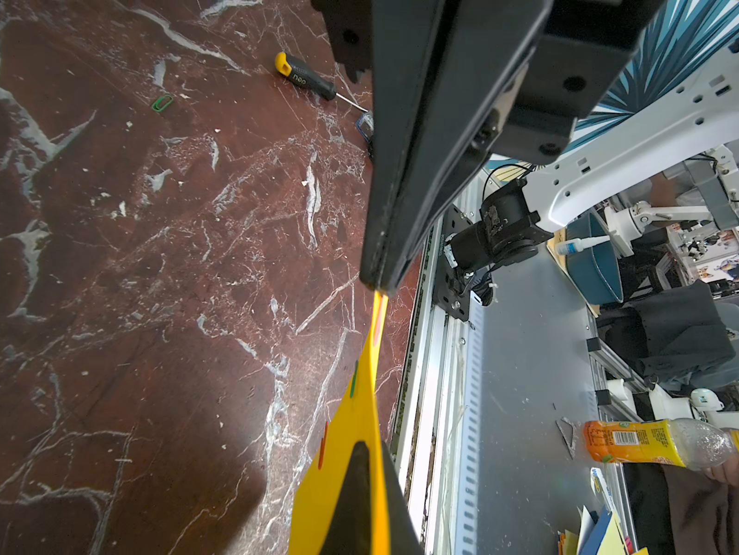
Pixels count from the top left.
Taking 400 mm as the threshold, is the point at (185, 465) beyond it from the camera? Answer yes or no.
No.
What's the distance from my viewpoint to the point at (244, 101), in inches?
13.9 in, roughly.
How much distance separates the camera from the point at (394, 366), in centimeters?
It's 36.6 cm away.
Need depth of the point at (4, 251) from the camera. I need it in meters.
The point at (4, 251) sits about 0.197 m away.
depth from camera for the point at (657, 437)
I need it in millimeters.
Roughly 493 mm.
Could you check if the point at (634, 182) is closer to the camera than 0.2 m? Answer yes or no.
No.
